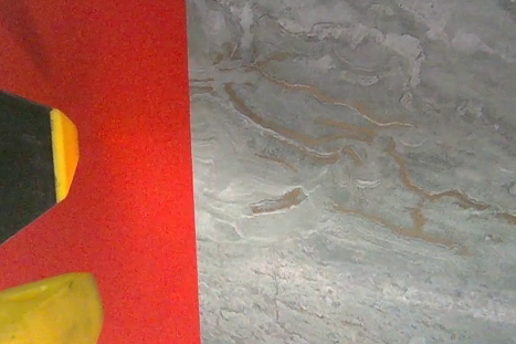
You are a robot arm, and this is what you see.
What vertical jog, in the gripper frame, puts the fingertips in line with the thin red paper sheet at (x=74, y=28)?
2.9 centimeters up

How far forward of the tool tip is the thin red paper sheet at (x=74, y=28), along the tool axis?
Around 13.0 centimeters

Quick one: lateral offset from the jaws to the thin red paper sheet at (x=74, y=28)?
10.8 centimeters left

